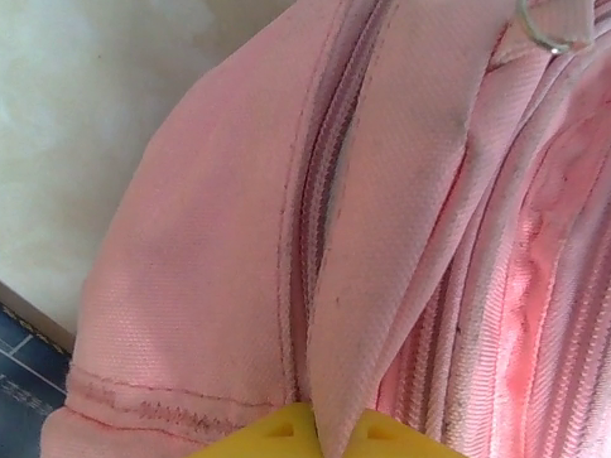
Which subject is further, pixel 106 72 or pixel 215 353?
pixel 106 72

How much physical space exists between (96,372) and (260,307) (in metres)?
0.04

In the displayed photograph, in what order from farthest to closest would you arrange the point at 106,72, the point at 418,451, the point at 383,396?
the point at 106,72, the point at 383,396, the point at 418,451

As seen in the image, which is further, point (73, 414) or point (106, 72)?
point (106, 72)

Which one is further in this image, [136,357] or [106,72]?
[106,72]

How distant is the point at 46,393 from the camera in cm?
17.3

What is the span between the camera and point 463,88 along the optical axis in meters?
0.08

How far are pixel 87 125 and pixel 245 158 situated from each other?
89 mm

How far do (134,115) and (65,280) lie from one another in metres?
0.06

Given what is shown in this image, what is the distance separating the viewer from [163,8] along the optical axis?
16.6 centimetres

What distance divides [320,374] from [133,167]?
12.6cm

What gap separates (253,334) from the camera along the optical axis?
9.1 cm

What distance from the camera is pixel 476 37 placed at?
0.08 metres

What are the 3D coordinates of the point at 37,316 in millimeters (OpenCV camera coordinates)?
(-92, 30, 172)

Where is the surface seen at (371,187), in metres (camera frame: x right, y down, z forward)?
(0.011, -0.007, 0.079)

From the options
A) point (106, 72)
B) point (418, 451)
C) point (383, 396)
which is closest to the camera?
point (418, 451)

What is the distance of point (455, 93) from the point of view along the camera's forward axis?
79mm

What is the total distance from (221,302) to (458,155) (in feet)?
0.17

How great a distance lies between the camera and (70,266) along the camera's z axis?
6.81 inches

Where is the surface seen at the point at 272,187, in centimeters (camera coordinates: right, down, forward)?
(-0.6, -0.8, 9.3)

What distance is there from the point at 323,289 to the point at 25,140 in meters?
0.12

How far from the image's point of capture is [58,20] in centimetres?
15.1

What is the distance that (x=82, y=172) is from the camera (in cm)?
16.7
